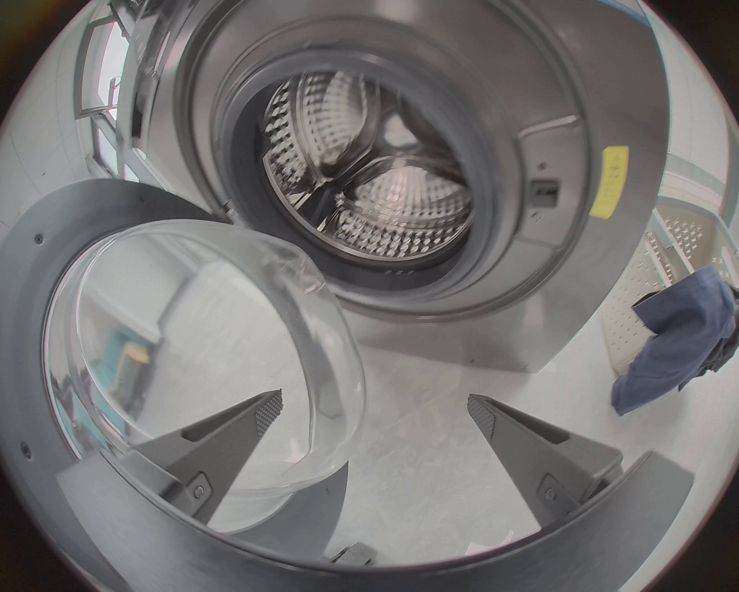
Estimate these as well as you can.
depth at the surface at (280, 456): 0.526 meters
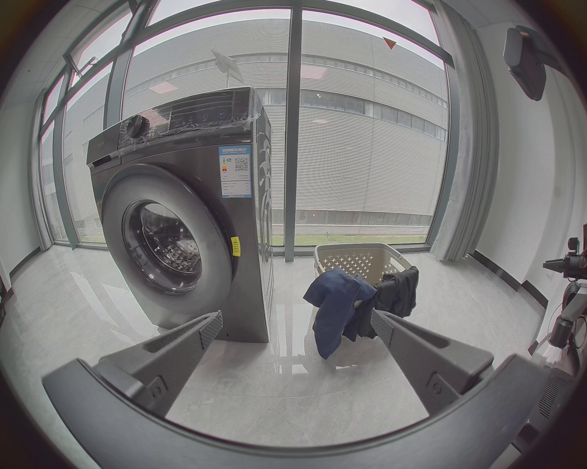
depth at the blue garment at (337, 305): 0.434 meters
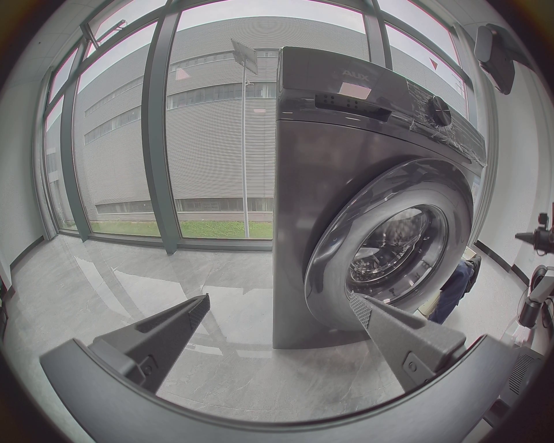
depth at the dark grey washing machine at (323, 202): 0.228 meters
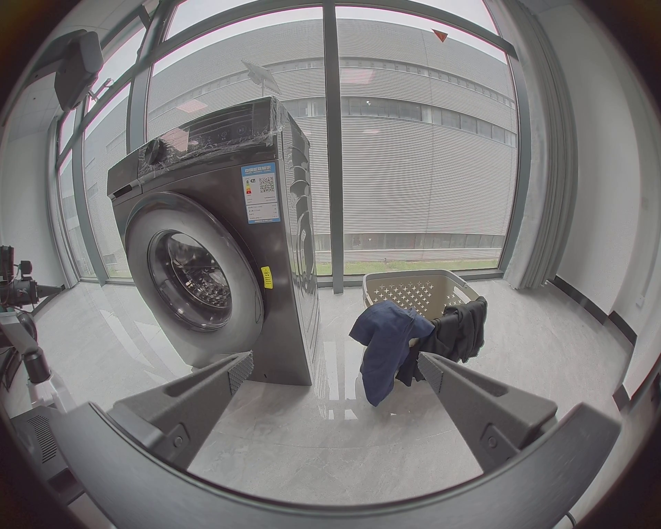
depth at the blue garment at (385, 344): 0.415 meters
